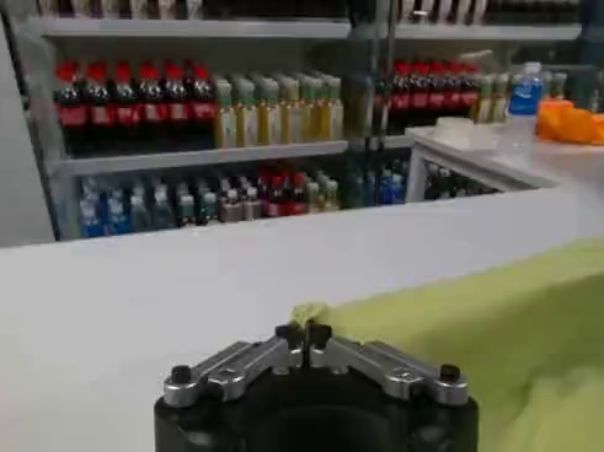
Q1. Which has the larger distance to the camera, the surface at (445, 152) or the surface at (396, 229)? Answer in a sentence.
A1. Comparing the surface at (396, 229) and the surface at (445, 152), the more distant object is the surface at (445, 152).

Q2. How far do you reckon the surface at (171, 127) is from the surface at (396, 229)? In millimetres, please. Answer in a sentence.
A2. The vector from the surface at (171, 127) to the surface at (396, 229) has a length of 859 millimeters.

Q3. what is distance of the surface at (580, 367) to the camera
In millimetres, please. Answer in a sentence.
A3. In camera coordinates, the surface at (580, 367) has a depth of 318 millimeters.

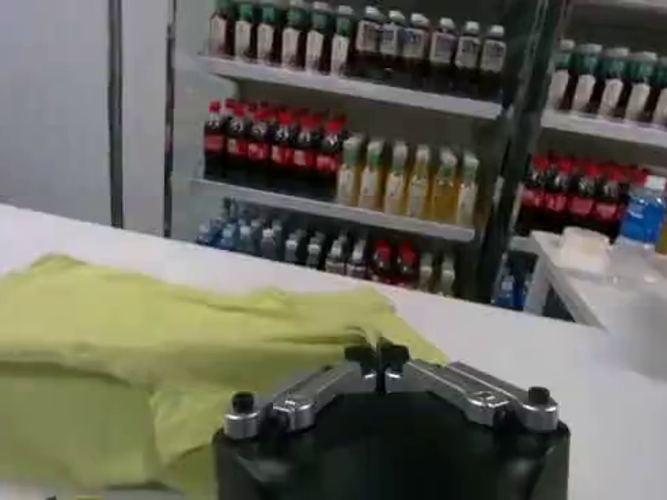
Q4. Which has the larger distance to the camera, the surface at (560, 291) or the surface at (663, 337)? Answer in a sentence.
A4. Comparing the surface at (663, 337) and the surface at (560, 291), the more distant object is the surface at (560, 291).

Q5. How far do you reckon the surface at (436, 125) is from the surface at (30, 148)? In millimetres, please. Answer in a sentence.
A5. The vector from the surface at (436, 125) to the surface at (30, 148) has a length of 1890 millimeters.

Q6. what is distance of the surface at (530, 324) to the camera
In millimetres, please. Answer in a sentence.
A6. In camera coordinates, the surface at (530, 324) has a depth of 590 millimeters.

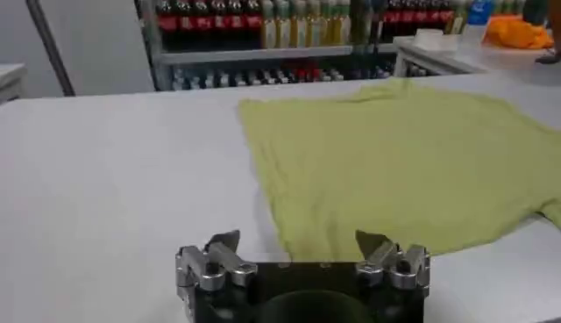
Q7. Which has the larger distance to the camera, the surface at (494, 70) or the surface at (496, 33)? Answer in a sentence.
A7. Comparing the surface at (496, 33) and the surface at (494, 70), the more distant object is the surface at (496, 33).

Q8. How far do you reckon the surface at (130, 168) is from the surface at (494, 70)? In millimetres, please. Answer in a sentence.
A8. The vector from the surface at (130, 168) to the surface at (494, 70) has a length of 971 millimeters.

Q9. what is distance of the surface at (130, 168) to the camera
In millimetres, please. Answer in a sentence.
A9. In camera coordinates, the surface at (130, 168) has a depth of 398 millimeters.

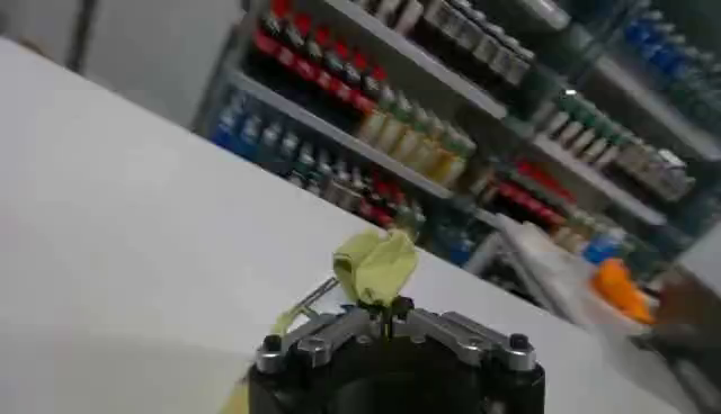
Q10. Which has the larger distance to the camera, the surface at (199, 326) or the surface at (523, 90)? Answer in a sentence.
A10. Comparing the surface at (523, 90) and the surface at (199, 326), the more distant object is the surface at (523, 90).

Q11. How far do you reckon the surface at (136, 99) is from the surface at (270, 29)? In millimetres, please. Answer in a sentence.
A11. The vector from the surface at (136, 99) to the surface at (270, 29) has a length of 954 millimeters.

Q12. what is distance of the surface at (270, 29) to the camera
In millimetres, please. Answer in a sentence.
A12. In camera coordinates, the surface at (270, 29) has a depth of 1141 millimeters.

